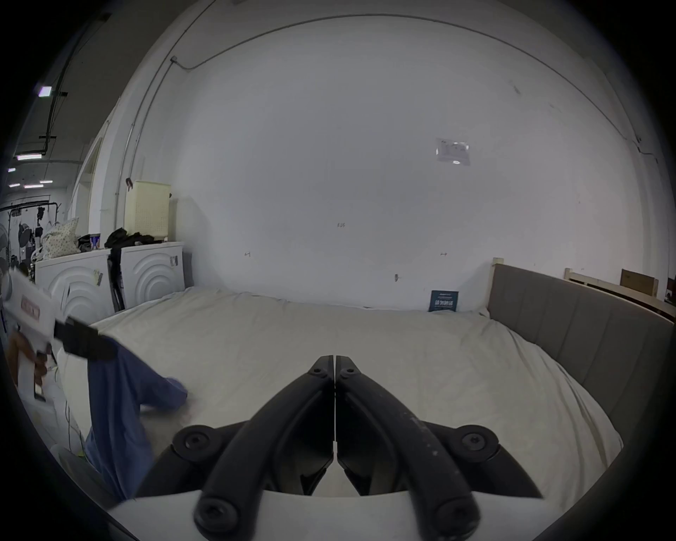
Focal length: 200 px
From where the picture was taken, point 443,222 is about 1.028m away.
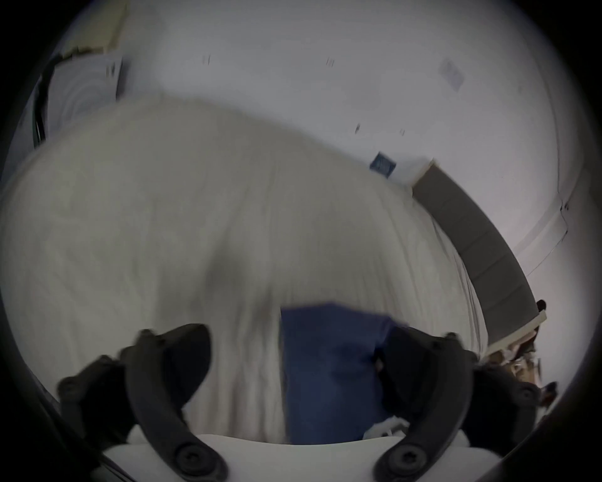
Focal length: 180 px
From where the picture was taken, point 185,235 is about 0.209m away.
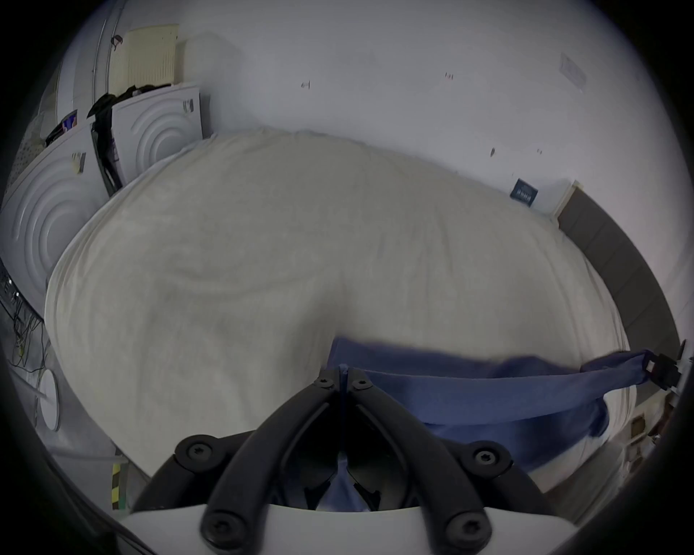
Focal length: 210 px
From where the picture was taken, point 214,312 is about 0.207m away.
